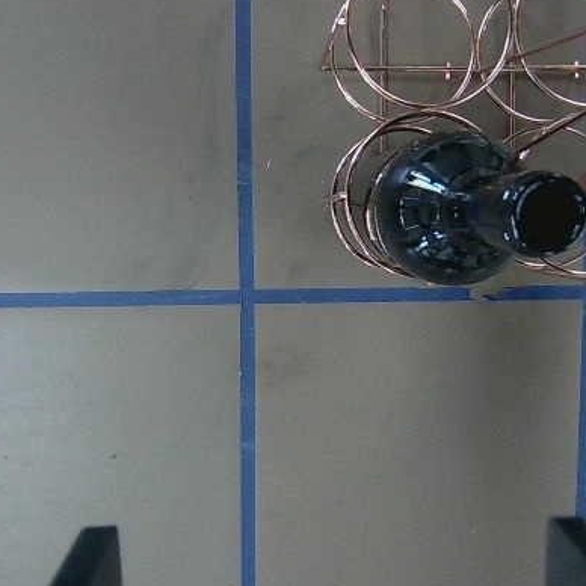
**Question:** Depth of the bottle @ x=452, y=210 from the viewer?
**Answer:** 288 millimeters, roughly.

**Question:** What's the planar correction from the current tool axis to the bottle @ x=452, y=210?
**Answer:** The offset is 60 millimeters to the right and 75 millimeters up.

